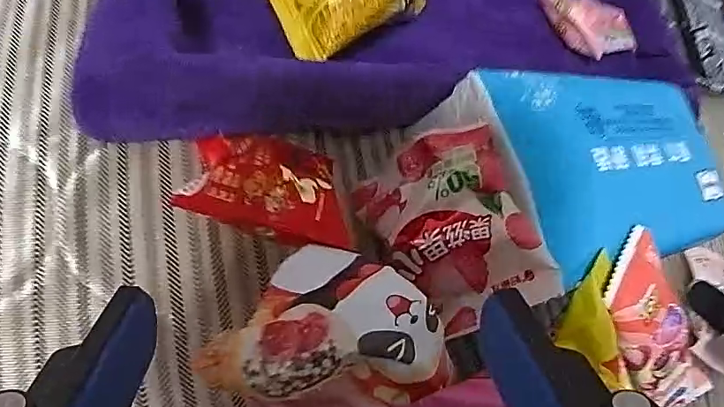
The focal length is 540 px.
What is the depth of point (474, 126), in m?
0.185
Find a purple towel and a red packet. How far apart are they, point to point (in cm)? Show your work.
Purple towel: pixel (187, 71), depth ≈ 17.3 cm
Red packet: pixel (262, 191), depth ≈ 16.4 cm
Gap in the image plane ≈ 4.6 cm
Depth gap = 17.3 − 16.4 = 0.9 cm
Total distance = √(gap in the image plane² + depth gap²) = √(4.6² + 0.9²) = 4.7 cm
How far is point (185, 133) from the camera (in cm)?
19.3
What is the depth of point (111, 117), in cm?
18.1
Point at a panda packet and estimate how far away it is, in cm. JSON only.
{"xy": [346, 336], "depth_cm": 12.4}
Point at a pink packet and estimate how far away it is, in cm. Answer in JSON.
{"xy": [589, 23], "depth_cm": 29.2}
